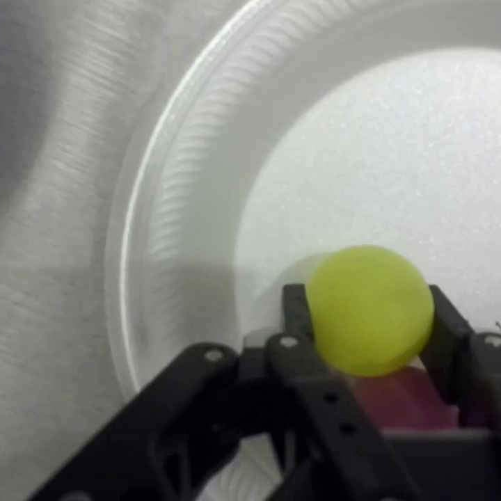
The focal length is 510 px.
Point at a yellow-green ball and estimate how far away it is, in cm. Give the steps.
Position in the image: (371, 305)
Edges: (360, 246), (383, 374)
Apparent span = √((383 - 360)² + (374 - 246)²) = 130 px
Physical span ≈ 4.0 cm
Distance from the camera = focal length × physical span / apparent span = 510 × 4.0 / 130 = 15.7 cm
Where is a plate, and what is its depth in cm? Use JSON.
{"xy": [467, 133], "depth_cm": 17.7}
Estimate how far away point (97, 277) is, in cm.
18.1
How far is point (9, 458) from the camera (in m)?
0.188
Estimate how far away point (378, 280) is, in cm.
15.4
